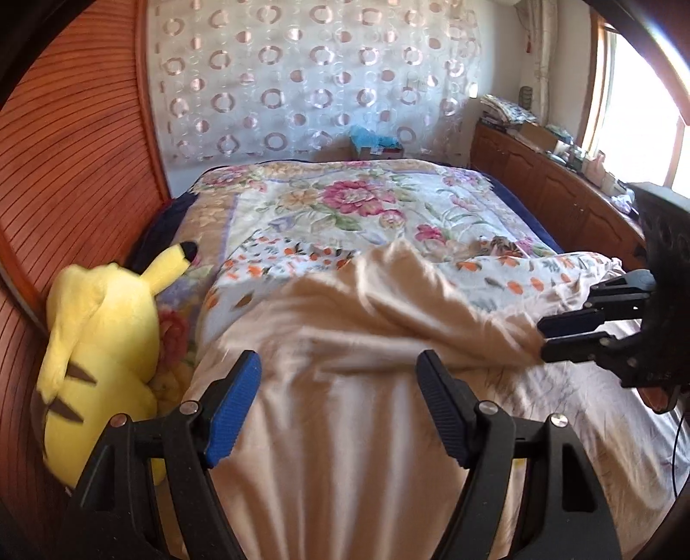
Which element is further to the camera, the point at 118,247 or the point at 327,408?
the point at 118,247

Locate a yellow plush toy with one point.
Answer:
[99, 345]

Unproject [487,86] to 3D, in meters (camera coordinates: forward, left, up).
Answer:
(1.364, -1.154, 1.580)

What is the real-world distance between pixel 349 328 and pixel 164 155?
196.4 centimetres

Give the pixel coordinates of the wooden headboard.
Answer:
[65, 194]

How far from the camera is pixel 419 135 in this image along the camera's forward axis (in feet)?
5.32

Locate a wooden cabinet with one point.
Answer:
(561, 190)

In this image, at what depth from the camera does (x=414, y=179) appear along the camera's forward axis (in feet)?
3.35

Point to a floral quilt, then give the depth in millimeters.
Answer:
(345, 203), 842 millimeters

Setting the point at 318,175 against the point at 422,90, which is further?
the point at 422,90

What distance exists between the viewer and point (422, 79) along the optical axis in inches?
51.93

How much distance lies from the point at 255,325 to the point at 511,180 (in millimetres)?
1943

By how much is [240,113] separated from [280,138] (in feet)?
1.07

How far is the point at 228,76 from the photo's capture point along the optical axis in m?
1.14

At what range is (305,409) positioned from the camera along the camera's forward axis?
141 mm

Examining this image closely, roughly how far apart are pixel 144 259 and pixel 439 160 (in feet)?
6.52

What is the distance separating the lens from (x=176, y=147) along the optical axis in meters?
1.38

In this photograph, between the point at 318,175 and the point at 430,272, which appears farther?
the point at 318,175

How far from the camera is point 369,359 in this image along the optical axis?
16.7cm

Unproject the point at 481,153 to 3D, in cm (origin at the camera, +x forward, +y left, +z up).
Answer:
(166.1, -111.5, 106.5)

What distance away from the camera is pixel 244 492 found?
103 mm
